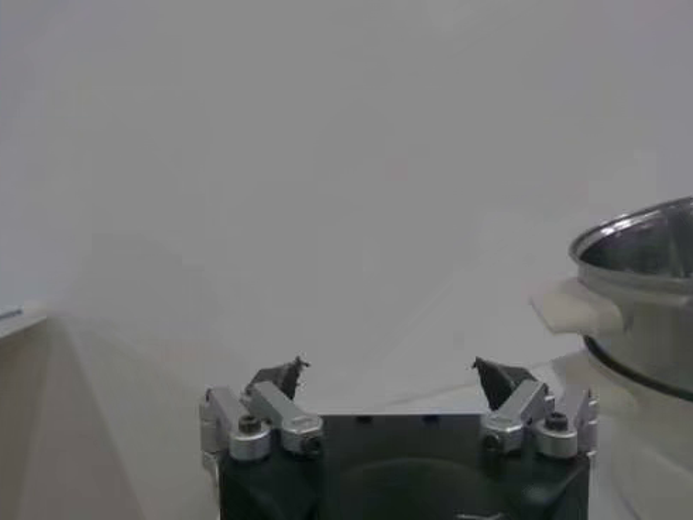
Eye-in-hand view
What's the camera depth reading for point (328, 407) in millimeters? -> 663
What distance is point (246, 363) from the camera at in millimeters? -> 649
depth from camera for point (179, 471)
[millimeters] -> 678
How far away from the viewer does point (202, 84) sit in millimeters? -> 580
